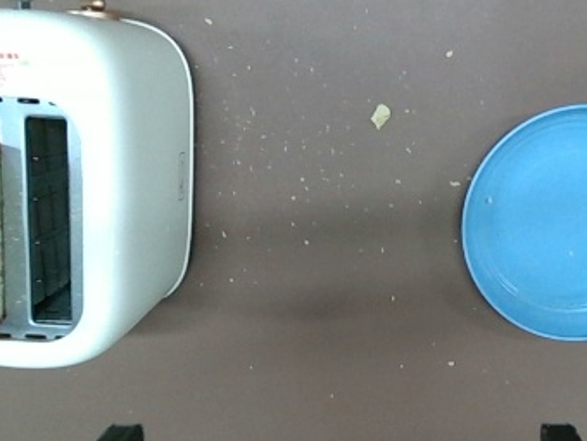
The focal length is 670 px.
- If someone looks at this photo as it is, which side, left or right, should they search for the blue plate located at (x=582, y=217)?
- right
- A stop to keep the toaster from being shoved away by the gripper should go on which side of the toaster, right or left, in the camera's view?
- left
